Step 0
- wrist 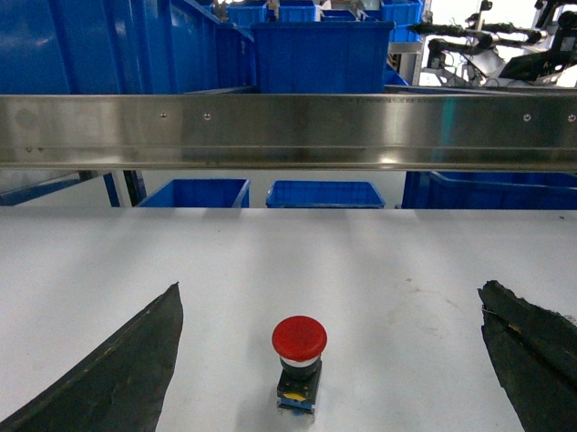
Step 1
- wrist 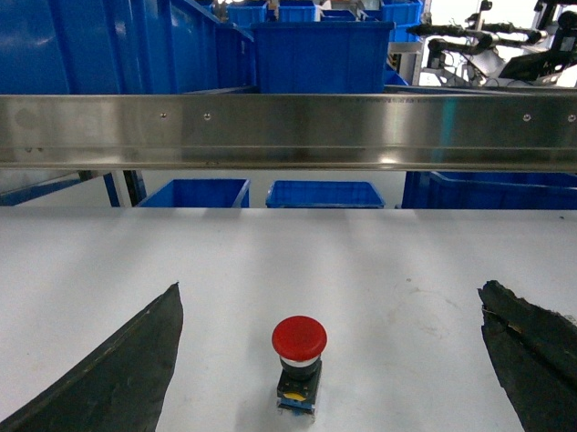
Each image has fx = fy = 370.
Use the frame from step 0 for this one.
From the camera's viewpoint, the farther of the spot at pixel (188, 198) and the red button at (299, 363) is the spot at pixel (188, 198).
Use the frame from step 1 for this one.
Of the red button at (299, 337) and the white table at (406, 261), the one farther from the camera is the white table.
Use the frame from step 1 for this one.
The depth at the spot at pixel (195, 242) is 497 mm.
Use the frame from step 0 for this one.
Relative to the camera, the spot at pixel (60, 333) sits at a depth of 358 mm.
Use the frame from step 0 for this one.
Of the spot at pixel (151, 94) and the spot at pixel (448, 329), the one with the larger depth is the spot at pixel (151, 94).
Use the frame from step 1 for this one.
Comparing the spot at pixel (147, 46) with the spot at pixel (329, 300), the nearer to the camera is the spot at pixel (329, 300).
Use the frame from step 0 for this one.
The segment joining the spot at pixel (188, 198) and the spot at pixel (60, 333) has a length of 1220 mm.
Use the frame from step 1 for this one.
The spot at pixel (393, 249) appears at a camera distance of 478 mm.
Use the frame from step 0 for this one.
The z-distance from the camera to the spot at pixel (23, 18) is 457 mm.
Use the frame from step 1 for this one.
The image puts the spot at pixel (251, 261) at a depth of 462 mm.
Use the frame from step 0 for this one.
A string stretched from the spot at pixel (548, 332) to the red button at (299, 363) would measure 196 mm.
